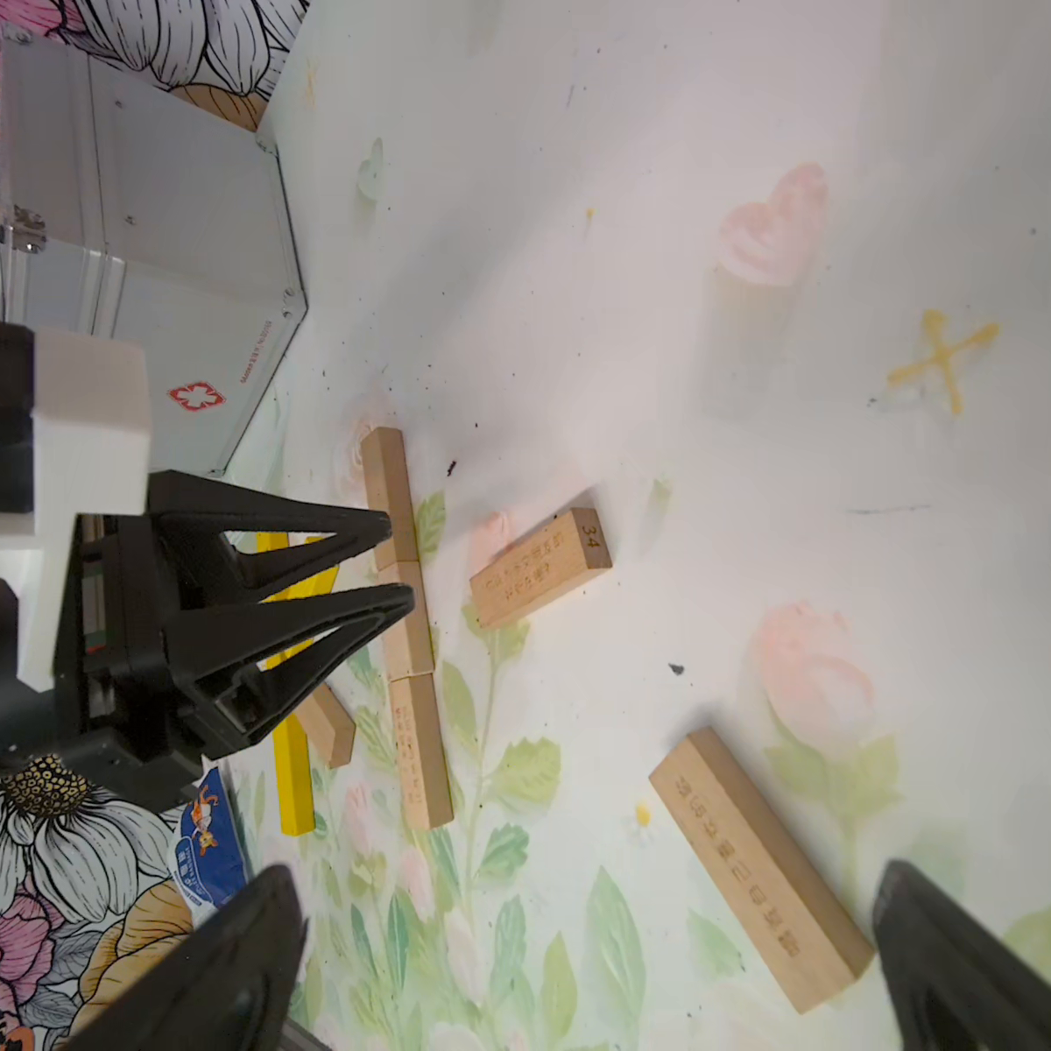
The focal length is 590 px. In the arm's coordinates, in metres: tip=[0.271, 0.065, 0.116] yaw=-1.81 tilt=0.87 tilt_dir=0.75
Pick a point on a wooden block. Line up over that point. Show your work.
Wooden block: pixel (813, 947)
Where the gripper would land: (853, 725)
Offset right in the picture ~ -0.004 m
Offset up in the picture ~ -0.058 m
Picture right, in the arm's axes = (cos(yaw), sin(yaw)) = (cos(-1.81), sin(-1.81)) = (-0.237, -0.972)
Picture up, in the arm's axes = (-sin(yaw), cos(yaw)) = (0.972, -0.237)
Move = offset right * picture right + offset up * picture up = -0.004 * (-0.237, -0.972) + (-0.058) * (0.972, -0.237) = (-0.055, 0.018) m
Goal = tip + move = (0.271, 0.065) + (-0.055, 0.018) = (0.216, 0.083) m
Length of the move = sqrt((-0.055)**2 + 0.018**2) = 0.058 m
Lined up to begin with (within 0.02 m)? 0.058 >= 0.02, so no
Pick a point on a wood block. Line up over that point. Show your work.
Wood block: pixel (421, 760)
Where the gripper would land: (853, 725)
Offset right in the picture ~ -0.217 m
Offset up in the picture ~ -0.063 m
Picture right, in the arm's axes = (cos(yaw), sin(yaw)) = (cos(-1.81), sin(-1.81)) = (-0.237, -0.972)
Picture up, in the arm's axes = (-sin(yaw), cos(yaw)) = (0.972, -0.237)
Move = offset right * picture right + offset up * picture up = -0.217 * (-0.237, -0.972) + (-0.063) * (0.972, -0.237) = (-0.010, 0.226) m
Goal = tip + move = (0.271, 0.065) + (-0.010, 0.226) = (0.261, 0.291) m
Length of the move = sqrt((-0.010)**2 + 0.226**2) = 0.226 m
Lined up to begin with (within 0.02 m)? 0.226 >= 0.02, so no
